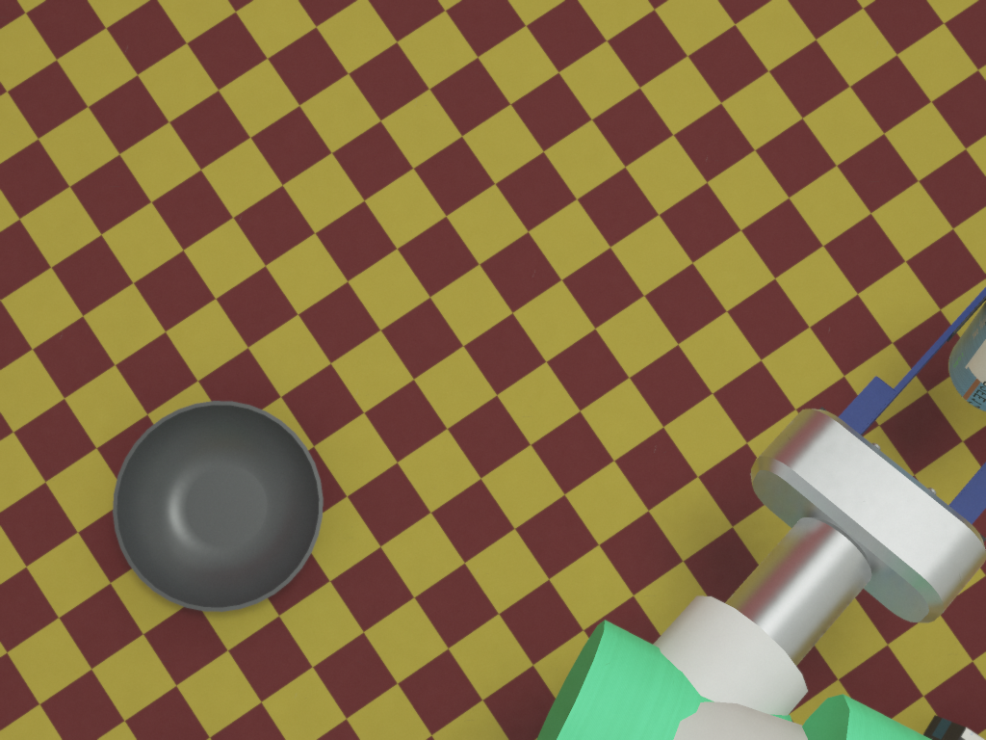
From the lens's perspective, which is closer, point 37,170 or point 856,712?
point 856,712

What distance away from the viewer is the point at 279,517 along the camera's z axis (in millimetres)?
1113

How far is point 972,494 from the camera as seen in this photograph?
28.62 inches

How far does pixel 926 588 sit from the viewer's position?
68.9cm

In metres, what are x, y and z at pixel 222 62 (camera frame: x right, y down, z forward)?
(-0.215, -0.245, 1.158)

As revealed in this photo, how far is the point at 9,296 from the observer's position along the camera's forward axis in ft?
3.73

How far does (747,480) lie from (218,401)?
1.338ft

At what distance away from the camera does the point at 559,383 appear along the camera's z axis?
1.13m

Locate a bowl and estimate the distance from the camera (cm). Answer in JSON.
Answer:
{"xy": [218, 506], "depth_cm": 111.4}

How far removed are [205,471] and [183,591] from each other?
0.09 meters

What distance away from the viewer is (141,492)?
1101 mm

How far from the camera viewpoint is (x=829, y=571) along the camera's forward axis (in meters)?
0.69

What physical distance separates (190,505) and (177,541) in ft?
0.09

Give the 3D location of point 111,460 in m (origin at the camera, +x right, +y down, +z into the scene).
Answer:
(-0.294, 0.069, 1.122)

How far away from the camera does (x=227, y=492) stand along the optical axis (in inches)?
43.92

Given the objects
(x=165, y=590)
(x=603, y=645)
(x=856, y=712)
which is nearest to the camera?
(x=856, y=712)

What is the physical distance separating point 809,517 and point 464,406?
0.45 m

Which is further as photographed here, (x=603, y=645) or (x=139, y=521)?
(x=139, y=521)
